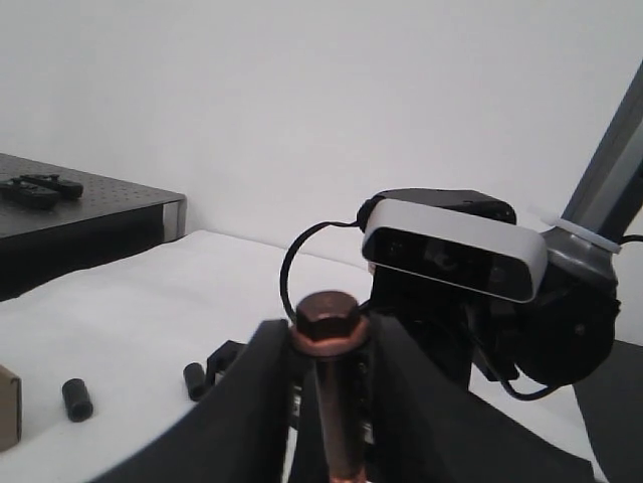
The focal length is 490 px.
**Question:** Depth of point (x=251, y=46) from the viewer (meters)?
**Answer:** Point (x=251, y=46) lies at roughly 0.821 metres from the camera.

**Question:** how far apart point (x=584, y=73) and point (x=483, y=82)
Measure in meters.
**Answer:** As the crow flies, point (x=584, y=73) to point (x=483, y=82) is 0.127 metres.

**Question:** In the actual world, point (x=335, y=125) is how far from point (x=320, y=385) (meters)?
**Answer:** Between point (x=335, y=125) and point (x=320, y=385), the distance is 0.709 metres.

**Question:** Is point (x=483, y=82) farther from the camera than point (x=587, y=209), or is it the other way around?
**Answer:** Seen from the camera, of point (x=483, y=82) and point (x=587, y=209) the further one is point (x=483, y=82).

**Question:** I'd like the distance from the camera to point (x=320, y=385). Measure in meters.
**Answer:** In this image, the depth of point (x=320, y=385) is roughly 0.115 metres.

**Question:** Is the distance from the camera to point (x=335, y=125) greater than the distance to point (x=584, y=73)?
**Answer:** yep

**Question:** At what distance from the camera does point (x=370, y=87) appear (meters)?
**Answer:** Point (x=370, y=87) sits 0.767 metres from the camera.

